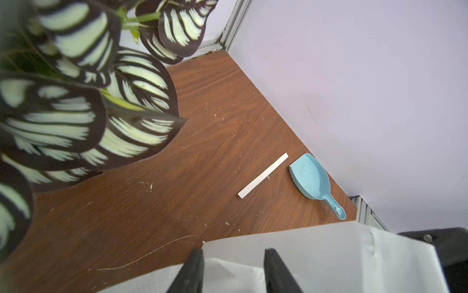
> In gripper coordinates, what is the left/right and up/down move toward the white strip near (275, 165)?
It's 11.7 centimeters to the right and 13.7 centimeters down in the gripper's frame.
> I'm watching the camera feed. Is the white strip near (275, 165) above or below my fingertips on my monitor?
The white strip near (275, 165) appears above the fingertips in the shot.
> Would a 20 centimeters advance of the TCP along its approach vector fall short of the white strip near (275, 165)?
Yes
